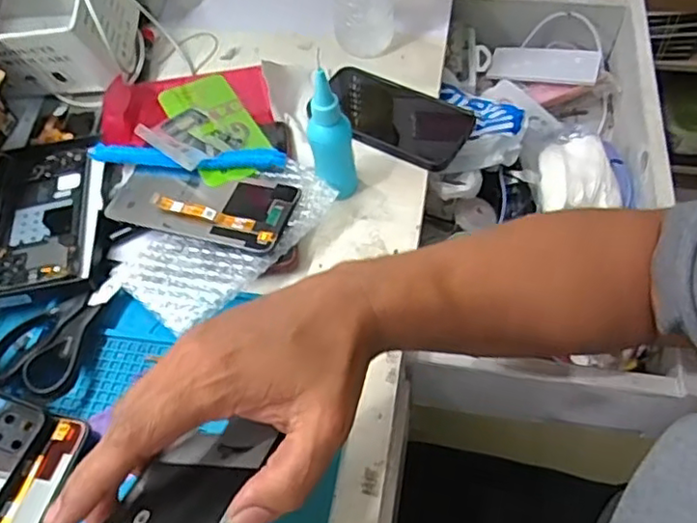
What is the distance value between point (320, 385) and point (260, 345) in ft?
0.116

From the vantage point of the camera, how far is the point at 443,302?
0.354 metres

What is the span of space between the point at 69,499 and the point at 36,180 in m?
0.391

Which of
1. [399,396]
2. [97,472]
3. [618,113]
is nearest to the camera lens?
[97,472]

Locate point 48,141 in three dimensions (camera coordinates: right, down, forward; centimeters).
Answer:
(-28.6, -11.5, 60.4)

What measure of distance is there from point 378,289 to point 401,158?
0.829ft

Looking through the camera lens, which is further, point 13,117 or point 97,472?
point 13,117

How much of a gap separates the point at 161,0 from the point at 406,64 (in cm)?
29.5

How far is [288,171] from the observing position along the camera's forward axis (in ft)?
1.758

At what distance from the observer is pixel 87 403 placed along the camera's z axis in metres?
0.455

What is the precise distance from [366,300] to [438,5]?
482mm

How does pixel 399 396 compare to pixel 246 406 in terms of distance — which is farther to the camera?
pixel 399 396

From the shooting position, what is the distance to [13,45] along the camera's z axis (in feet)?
1.890

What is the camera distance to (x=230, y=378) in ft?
0.951

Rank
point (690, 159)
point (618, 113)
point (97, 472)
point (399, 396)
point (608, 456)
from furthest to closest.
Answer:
point (690, 159), point (618, 113), point (608, 456), point (399, 396), point (97, 472)

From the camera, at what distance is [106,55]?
1.949ft

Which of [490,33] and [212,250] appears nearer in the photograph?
[212,250]

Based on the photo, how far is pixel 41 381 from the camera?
45.3 centimetres

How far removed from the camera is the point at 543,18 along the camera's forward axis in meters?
0.729

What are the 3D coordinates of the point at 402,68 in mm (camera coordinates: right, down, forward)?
(53, -191, 627)

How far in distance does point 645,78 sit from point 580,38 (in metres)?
0.143

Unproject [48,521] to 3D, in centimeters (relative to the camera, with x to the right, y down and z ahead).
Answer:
(-12.9, 11.2, 27.4)

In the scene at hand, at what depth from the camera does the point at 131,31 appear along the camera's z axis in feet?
2.134
